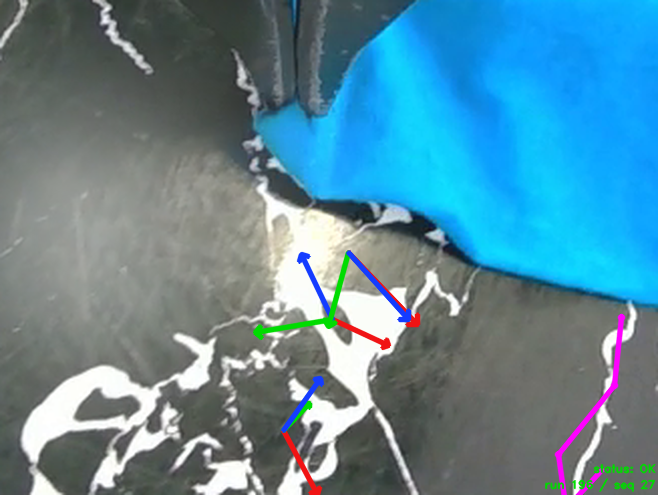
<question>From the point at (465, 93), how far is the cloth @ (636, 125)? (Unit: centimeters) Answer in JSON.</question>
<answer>{"result_cm": 3.7}</answer>
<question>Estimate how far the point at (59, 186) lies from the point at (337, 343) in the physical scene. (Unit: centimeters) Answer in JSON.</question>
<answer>{"result_cm": 5.9}</answer>
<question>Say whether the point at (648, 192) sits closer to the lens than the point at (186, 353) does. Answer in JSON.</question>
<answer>{"result": false}</answer>
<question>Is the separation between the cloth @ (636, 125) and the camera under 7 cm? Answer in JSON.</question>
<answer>{"result": false}</answer>
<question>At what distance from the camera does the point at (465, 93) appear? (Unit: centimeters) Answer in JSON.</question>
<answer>{"result_cm": 15.7}</answer>
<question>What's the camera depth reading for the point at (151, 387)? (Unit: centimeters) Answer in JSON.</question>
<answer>{"result_cm": 13.9}</answer>
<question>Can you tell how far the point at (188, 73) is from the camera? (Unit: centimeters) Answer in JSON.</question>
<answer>{"result_cm": 14.5}</answer>
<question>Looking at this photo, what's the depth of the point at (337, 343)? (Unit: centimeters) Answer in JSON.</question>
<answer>{"result_cm": 15.2}</answer>
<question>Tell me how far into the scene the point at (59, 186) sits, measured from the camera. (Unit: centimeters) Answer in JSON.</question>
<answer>{"result_cm": 13.5}</answer>
